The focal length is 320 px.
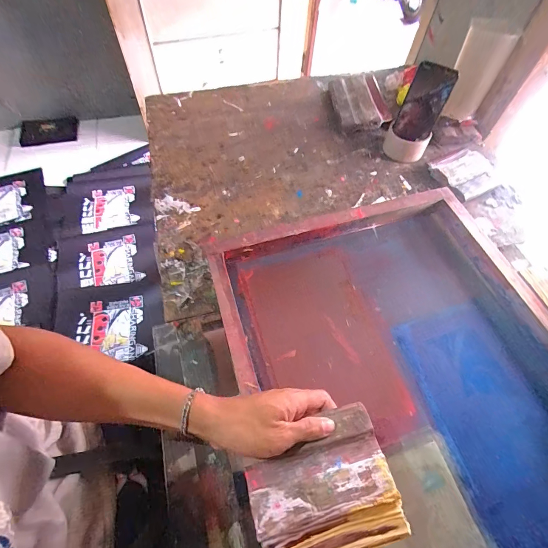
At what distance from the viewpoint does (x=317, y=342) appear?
46.3 centimetres

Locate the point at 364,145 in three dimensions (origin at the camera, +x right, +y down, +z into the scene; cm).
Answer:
(18.6, -26.4, 66.9)

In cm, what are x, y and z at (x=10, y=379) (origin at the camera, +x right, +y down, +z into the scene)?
(-23.6, 9.5, 29.1)

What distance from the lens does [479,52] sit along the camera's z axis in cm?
63.5

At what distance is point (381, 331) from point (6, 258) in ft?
4.942

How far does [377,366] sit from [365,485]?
0.180m

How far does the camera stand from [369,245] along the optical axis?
21.84 inches

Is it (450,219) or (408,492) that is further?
(450,219)

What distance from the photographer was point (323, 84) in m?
0.812

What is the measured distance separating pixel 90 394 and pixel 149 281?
1018mm

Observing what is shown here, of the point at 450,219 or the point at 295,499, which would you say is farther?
the point at 450,219

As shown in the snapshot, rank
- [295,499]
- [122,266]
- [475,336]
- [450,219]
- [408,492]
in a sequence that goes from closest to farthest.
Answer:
1. [295,499]
2. [408,492]
3. [475,336]
4. [450,219]
5. [122,266]

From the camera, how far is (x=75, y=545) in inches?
13.89

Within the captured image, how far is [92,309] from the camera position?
1172 millimetres

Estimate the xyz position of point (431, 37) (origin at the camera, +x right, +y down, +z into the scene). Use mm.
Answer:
(394, -591, 810)

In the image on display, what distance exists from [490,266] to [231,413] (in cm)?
46.4

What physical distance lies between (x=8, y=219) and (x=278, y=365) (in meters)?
1.549

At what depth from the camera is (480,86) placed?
2.192 feet

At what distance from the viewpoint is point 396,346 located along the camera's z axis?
1.526 ft

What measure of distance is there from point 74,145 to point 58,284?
986 millimetres

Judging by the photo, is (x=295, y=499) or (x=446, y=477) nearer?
(x=295, y=499)

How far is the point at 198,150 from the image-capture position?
0.667m

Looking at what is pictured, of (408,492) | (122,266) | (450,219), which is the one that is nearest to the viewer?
(408,492)
